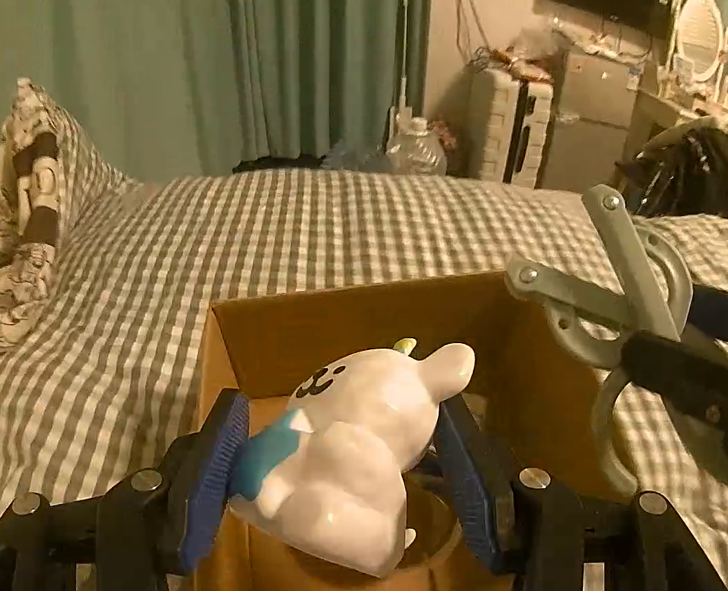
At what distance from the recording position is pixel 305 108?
6.575 ft

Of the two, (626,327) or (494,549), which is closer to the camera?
(494,549)

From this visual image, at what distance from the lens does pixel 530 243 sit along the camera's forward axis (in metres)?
0.46

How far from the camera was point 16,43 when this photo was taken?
48.4 centimetres

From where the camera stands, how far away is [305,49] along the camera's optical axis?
5.899ft

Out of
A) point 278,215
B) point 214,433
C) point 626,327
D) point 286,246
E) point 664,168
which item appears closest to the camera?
point 214,433

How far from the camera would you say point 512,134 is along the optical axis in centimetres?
159.9

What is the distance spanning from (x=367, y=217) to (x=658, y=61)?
2.25 metres

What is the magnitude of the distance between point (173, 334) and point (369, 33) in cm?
194.2

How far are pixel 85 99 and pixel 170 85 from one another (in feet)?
1.49

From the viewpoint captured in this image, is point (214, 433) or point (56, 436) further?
point (56, 436)

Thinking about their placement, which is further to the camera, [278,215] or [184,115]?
[184,115]

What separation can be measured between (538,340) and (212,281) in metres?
0.30

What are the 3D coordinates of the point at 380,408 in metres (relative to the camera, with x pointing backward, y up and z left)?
(-0.096, -0.026, -0.004)

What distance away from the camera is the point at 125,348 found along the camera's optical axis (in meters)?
0.33

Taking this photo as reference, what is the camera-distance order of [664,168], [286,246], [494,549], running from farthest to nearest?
[664,168], [286,246], [494,549]

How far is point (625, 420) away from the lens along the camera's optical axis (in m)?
0.30

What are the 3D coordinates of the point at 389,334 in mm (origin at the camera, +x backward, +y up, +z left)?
(-284, -26, -17)

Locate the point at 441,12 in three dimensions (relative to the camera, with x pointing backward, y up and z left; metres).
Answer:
(-1.656, 1.322, -0.386)

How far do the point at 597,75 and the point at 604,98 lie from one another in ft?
0.35

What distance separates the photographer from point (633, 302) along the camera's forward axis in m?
0.12

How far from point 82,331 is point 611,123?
200.7cm

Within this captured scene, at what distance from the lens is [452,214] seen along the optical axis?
0.50 metres
